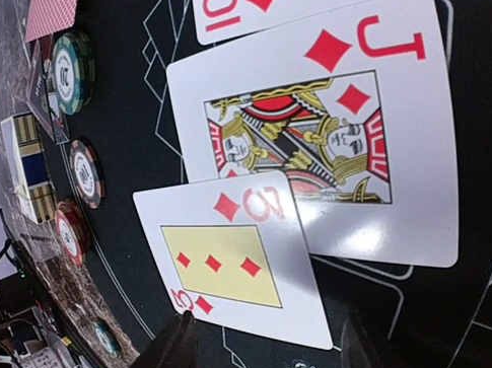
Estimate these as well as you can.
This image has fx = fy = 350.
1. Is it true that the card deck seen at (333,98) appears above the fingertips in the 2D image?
yes
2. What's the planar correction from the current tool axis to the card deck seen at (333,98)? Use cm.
right by 1.5, up by 6.4
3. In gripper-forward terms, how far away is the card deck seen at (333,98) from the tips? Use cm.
1.7
